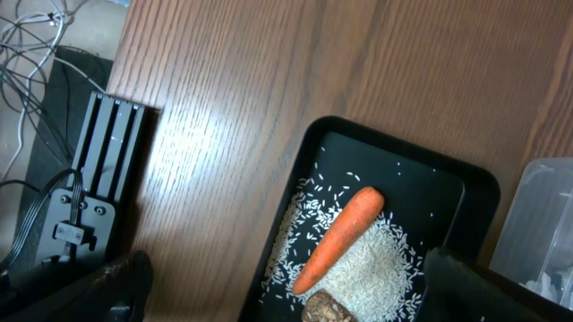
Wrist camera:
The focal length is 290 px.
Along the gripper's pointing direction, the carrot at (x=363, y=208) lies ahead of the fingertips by 0.159 metres.
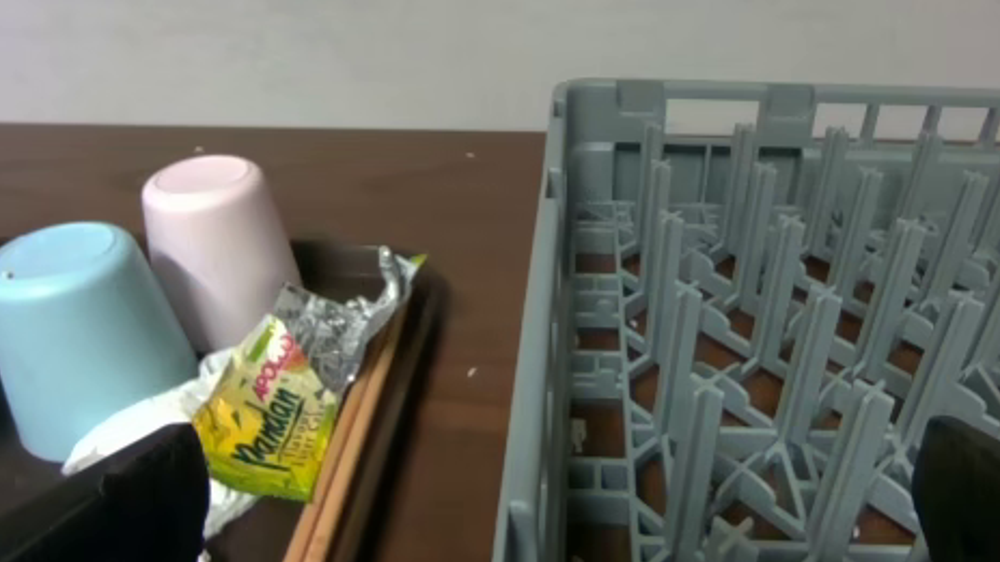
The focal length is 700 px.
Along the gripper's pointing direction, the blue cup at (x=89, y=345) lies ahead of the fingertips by 0.162 metres.
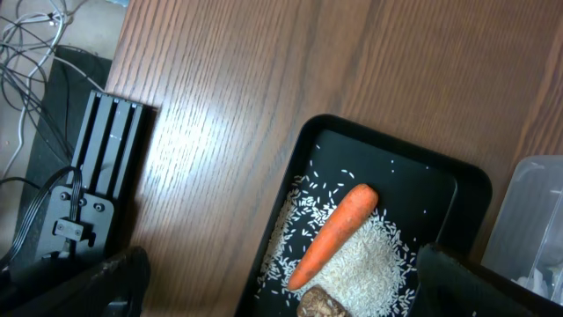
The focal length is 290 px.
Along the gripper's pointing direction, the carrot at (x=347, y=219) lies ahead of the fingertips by 0.155 metres.
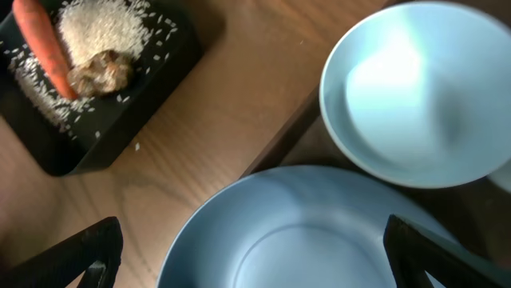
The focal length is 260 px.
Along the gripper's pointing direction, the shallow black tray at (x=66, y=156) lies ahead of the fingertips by 0.155 metres.
